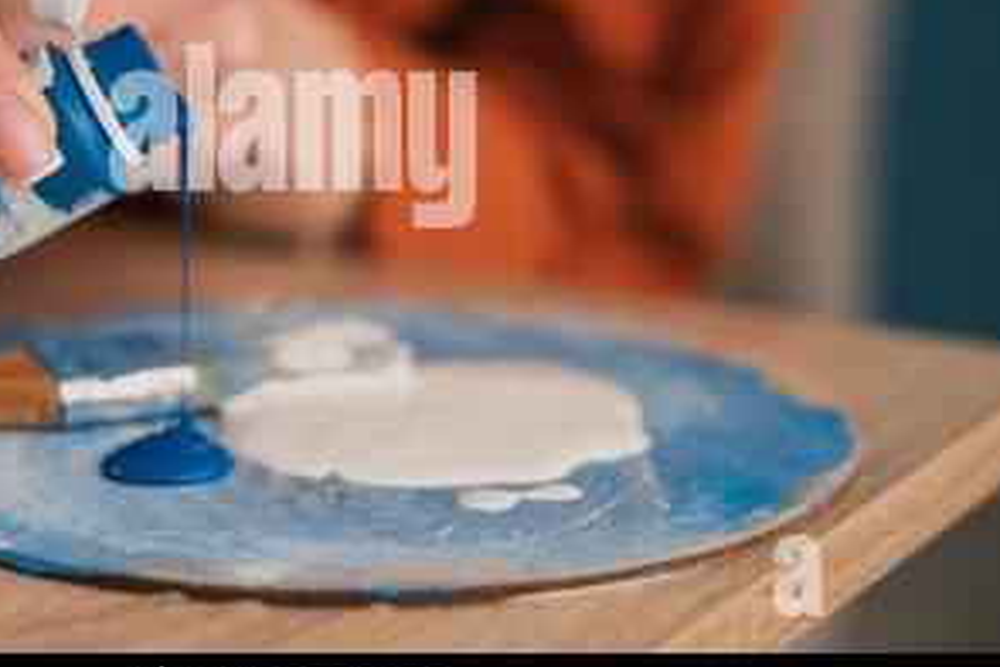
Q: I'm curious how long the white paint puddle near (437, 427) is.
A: 10.5 cm.
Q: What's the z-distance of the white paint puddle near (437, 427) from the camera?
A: 70.4 cm.
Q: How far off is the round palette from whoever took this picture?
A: 63.6 cm.
